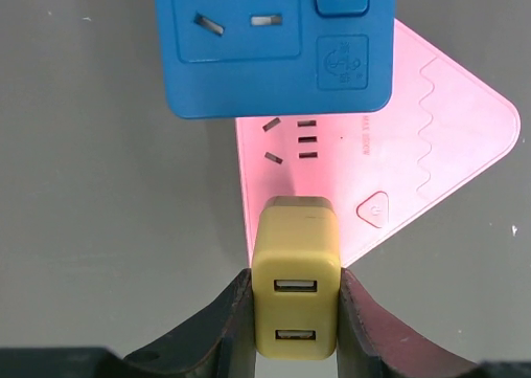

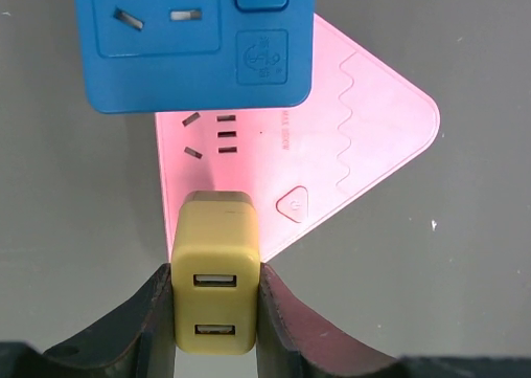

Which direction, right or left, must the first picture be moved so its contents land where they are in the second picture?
left
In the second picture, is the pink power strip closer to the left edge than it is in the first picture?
yes
